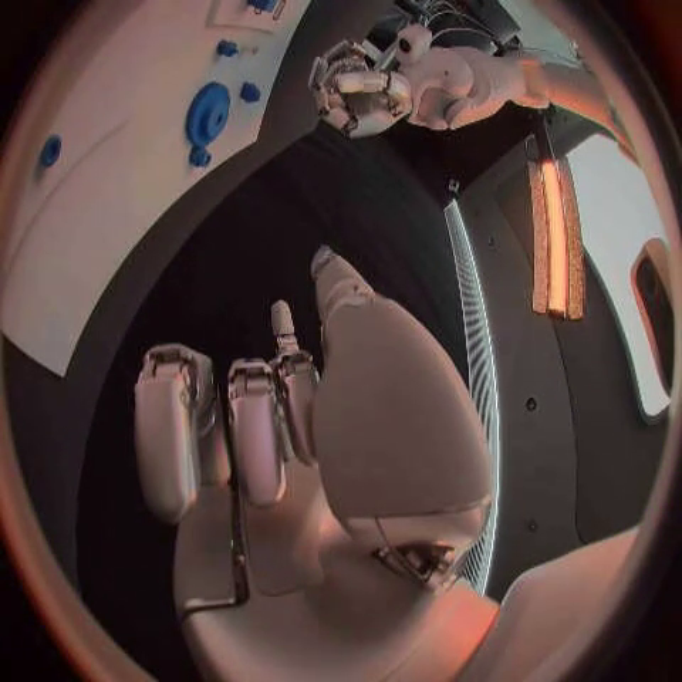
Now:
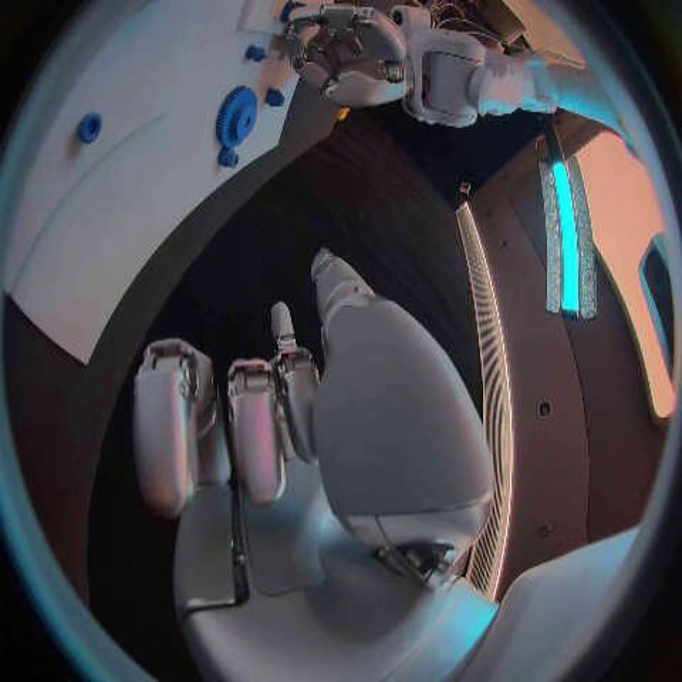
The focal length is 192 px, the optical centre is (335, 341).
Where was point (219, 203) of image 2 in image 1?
[194, 203]
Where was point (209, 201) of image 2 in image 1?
[183, 200]
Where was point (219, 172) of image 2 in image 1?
[191, 172]
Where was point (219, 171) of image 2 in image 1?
[191, 171]
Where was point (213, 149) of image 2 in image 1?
[184, 149]
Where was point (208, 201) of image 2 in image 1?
[181, 201]
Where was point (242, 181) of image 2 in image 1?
[216, 179]
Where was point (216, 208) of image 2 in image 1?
[191, 207]
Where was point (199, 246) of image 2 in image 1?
[174, 246]
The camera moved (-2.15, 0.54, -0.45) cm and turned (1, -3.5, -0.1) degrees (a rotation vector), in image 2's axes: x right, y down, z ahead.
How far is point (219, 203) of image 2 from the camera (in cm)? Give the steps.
Same point in image 1: (194, 203)
Lens distortion: too large to triangulate
Estimated depth ≈ 23.9 cm
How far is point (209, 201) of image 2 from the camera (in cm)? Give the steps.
Same point in image 1: (183, 200)
Lens distortion: too large to triangulate
Estimated depth ≈ 21.0 cm
